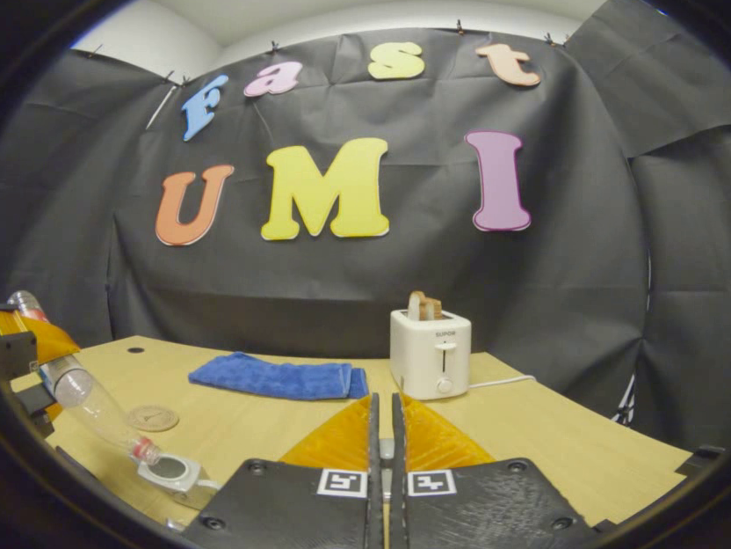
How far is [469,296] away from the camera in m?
0.700

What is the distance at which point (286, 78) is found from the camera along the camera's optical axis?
0.809 metres

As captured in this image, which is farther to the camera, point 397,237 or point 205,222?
point 205,222

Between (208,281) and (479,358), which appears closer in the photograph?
(479,358)

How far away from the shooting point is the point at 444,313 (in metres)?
0.597

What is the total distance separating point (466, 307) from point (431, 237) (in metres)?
0.222

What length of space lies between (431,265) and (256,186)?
574 millimetres

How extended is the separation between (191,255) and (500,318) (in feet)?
3.069

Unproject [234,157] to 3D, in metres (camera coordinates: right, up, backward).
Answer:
(-0.440, 0.445, -0.828)

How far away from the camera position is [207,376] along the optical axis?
0.511 metres

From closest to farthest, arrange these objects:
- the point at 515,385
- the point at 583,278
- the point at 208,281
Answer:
the point at 515,385 → the point at 583,278 → the point at 208,281

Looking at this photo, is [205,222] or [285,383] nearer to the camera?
[285,383]

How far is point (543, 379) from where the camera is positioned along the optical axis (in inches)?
24.87

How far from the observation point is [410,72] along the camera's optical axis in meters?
0.725

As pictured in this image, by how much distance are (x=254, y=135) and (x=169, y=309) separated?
0.718 m

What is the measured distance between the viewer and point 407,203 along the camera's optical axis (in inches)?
28.08

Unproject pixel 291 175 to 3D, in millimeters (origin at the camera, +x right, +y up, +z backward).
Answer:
(-215, 325, -776)

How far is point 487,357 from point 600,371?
1.187ft

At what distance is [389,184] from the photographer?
72.3 centimetres

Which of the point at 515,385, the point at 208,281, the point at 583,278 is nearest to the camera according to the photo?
the point at 515,385

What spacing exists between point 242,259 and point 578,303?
941 millimetres

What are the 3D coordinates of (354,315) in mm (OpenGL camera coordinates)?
(-28, -118, -741)

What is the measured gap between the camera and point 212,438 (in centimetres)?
30.8
